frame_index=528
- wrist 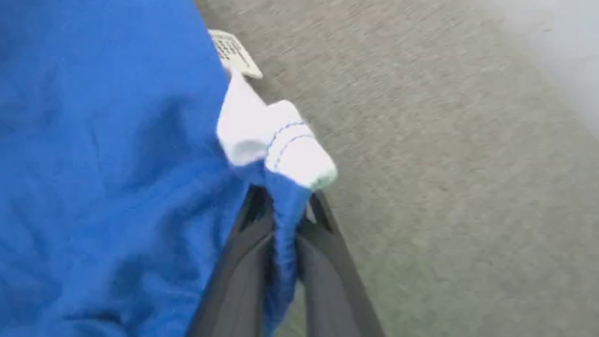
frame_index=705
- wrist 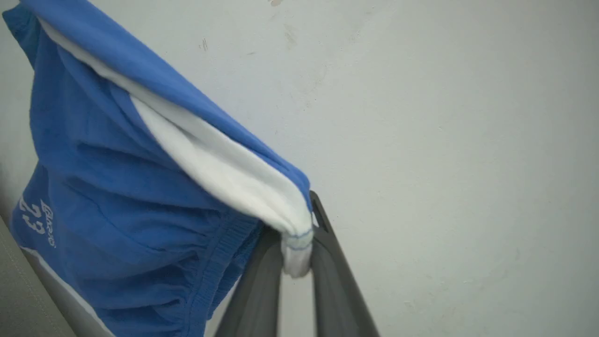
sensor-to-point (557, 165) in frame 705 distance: 20 cm
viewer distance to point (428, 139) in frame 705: 22 cm
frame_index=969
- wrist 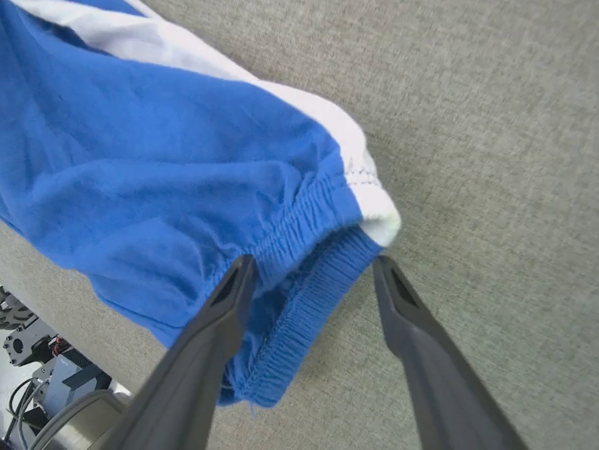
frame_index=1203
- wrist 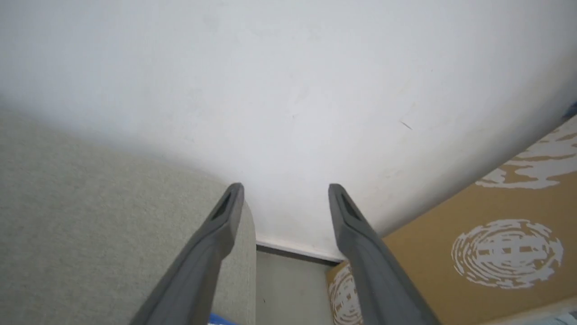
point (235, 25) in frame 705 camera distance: 25 cm
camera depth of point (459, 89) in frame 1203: 38 cm
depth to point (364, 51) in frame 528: 19 cm
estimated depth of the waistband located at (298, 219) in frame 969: 11 cm
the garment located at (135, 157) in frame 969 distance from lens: 15 cm
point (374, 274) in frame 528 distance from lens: 16 cm
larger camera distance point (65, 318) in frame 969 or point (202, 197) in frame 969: point (65, 318) in frame 969
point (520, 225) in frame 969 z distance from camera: 12 cm
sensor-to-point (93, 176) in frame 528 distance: 13 cm
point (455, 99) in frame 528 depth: 19 cm
